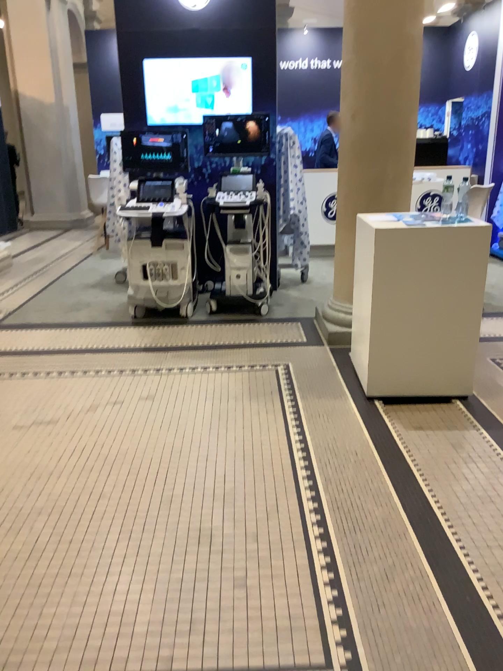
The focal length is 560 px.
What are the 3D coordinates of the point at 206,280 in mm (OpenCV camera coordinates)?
(-386, -424, 4957)

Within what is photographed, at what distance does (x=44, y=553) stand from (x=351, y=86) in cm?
333

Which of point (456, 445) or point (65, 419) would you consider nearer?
point (456, 445)

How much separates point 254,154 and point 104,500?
3486 millimetres

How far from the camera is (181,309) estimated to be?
4805 millimetres

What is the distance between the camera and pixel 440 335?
10.2 ft

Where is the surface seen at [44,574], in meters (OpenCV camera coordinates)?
(-0.72, 0.85, 1.94)

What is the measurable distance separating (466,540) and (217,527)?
0.93m

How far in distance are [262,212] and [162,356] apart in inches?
63.6

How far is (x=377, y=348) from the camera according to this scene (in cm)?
309

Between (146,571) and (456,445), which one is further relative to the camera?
(456,445)

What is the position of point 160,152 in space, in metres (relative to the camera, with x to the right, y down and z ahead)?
(-0.76, -1.48, 4.68)

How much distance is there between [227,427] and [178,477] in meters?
0.53

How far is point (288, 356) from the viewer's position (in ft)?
12.9

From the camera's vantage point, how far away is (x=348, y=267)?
4.12 m

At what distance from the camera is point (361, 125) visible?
378cm

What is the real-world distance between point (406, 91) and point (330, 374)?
6.31 feet

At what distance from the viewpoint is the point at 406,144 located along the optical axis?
3.80 m

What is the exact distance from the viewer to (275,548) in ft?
6.71

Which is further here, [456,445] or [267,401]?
[267,401]

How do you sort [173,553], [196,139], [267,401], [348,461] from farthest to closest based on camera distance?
1. [196,139]
2. [267,401]
3. [348,461]
4. [173,553]

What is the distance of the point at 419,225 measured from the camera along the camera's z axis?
9.60 feet

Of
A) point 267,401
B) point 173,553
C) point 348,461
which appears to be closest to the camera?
point 173,553
